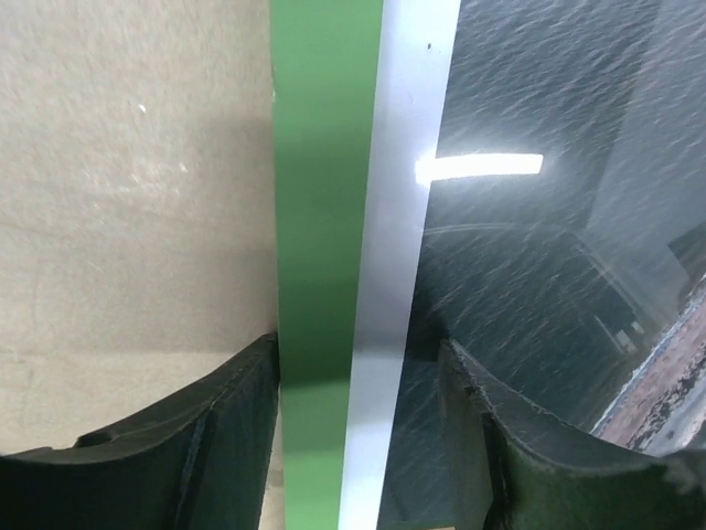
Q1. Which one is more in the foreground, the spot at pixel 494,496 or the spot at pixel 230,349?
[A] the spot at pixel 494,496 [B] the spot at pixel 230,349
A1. [A]

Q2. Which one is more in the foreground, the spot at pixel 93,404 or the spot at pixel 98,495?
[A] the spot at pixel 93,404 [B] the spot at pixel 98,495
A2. [B]

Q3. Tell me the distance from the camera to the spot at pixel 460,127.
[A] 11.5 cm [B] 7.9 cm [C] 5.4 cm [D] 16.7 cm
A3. [A]

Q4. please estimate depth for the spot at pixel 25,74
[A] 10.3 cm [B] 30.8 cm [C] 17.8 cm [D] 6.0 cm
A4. [A]

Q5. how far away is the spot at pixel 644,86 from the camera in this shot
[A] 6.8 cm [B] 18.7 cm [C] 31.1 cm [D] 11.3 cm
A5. [D]

